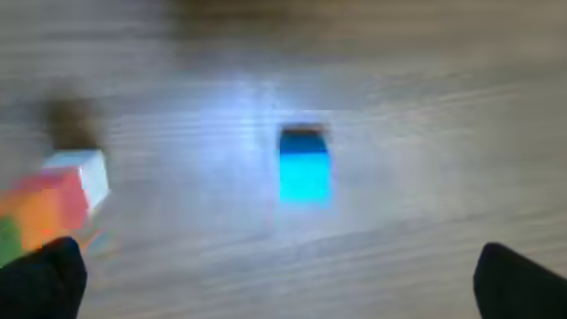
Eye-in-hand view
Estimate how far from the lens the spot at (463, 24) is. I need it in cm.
roughly 20.9 cm
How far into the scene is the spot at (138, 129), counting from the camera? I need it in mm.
roughly 226 mm
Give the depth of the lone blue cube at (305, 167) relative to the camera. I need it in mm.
roughly 206 mm
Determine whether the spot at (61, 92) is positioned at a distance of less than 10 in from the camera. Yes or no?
yes
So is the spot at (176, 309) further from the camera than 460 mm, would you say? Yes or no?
no
